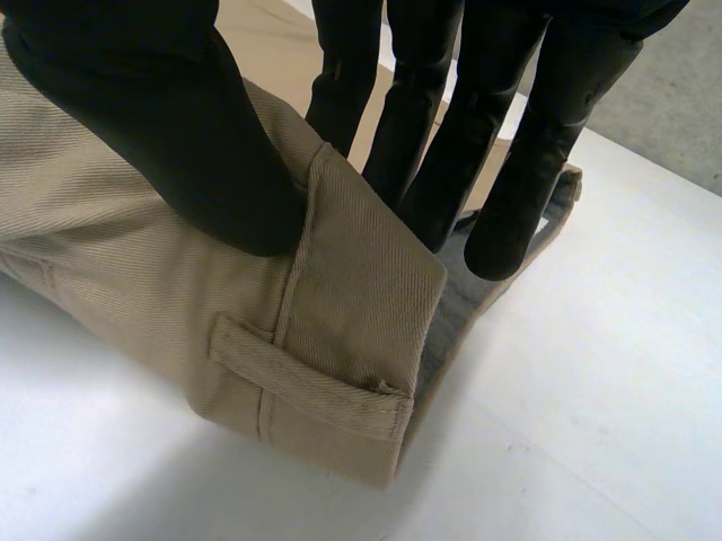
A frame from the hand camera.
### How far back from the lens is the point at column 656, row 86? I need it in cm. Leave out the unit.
53.9

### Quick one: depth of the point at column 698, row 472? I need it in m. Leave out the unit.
0.191

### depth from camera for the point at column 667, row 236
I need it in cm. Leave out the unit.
38.3

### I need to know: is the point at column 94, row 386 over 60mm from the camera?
yes

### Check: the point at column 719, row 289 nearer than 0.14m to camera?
no

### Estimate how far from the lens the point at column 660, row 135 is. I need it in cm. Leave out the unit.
55.7

